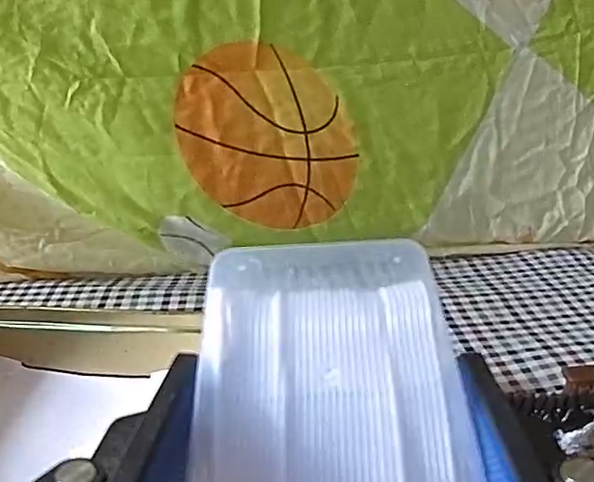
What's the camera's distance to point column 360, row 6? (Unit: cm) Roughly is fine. About 43 centimeters
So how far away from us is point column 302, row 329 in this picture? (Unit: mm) About 114 millimeters
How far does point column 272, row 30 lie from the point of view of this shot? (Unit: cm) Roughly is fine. About 42 centimeters
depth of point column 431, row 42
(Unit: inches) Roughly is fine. About 18 inches
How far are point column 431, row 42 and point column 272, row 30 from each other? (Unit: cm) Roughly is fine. About 14 centimeters
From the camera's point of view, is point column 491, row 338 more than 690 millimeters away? No
